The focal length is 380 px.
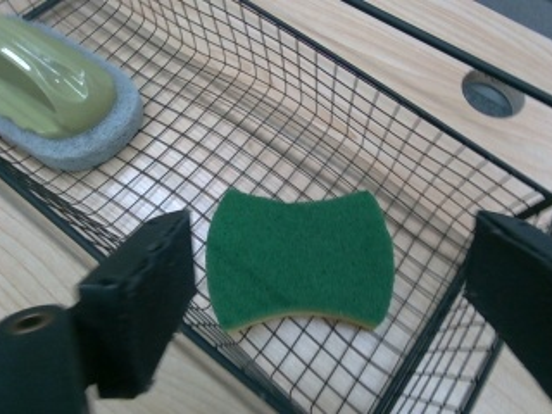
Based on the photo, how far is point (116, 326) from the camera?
0.214ft

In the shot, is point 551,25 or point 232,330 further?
point 551,25

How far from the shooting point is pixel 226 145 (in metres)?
0.26

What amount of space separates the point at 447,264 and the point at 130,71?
25.9 cm

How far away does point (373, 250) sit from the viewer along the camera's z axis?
0.725 ft

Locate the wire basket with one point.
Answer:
(416, 111)

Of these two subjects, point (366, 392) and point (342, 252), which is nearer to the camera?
point (366, 392)

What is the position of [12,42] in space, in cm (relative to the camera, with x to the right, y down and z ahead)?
(-15.1, -9.5, 22.4)

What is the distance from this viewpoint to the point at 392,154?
0.25 meters

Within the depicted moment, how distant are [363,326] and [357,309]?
0.01 m

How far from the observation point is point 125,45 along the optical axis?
0.29 m

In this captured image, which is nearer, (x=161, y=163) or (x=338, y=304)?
(x=338, y=304)

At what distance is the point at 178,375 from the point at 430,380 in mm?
137

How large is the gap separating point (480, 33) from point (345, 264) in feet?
0.77

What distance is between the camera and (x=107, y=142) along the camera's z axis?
0.781 ft

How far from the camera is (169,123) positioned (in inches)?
10.43

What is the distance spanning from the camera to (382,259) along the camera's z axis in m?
0.22

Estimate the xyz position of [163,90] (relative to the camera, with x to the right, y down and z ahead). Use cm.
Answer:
(-8.1, -8.4, 27.6)
